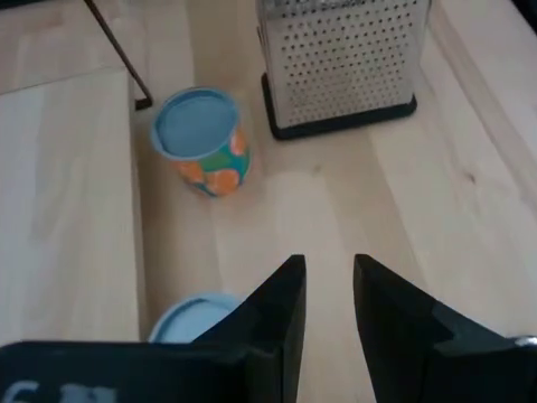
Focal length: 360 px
The axial distance from the jaws to the grater is 17.3 cm.
From the hand's current position, the grater is to the right.
